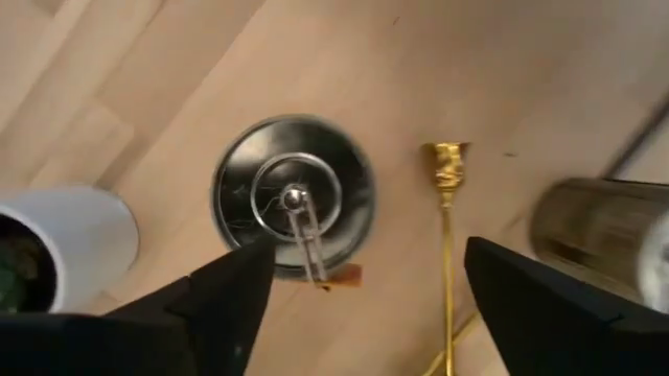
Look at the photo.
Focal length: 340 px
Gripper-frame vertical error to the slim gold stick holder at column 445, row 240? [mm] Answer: down: 63 mm
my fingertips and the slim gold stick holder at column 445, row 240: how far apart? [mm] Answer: 156 mm
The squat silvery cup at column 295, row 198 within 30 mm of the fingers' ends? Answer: no
